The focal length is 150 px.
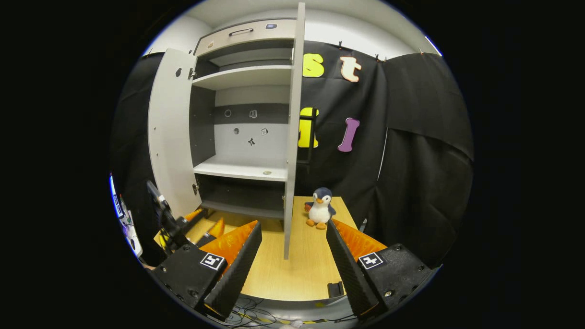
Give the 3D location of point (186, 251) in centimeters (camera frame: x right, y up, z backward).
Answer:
(-7.4, -6.7, -5.8)

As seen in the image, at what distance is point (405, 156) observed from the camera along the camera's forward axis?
34.04 inches

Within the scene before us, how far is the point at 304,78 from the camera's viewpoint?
0.95 m

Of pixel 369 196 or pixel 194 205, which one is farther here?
pixel 369 196

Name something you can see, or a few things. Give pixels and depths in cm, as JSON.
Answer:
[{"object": "navy-and-white toy penguin", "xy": [320, 207], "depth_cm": 68.8}]

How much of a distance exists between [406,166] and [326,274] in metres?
1.01

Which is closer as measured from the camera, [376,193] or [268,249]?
[268,249]

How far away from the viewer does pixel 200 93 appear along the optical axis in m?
0.53

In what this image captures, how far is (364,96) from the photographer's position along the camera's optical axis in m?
0.98

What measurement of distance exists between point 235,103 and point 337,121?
0.77 metres

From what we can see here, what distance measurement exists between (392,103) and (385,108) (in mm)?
113

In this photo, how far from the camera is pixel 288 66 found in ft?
1.24

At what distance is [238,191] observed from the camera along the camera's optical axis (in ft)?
2.62

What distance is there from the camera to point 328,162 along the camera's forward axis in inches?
47.08

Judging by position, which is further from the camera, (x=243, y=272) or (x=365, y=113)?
(x=365, y=113)

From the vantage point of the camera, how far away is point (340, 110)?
1.05 metres

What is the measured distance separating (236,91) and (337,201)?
1070 millimetres

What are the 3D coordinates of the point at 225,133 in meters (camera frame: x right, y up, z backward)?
(-0.408, 0.219, -0.802)
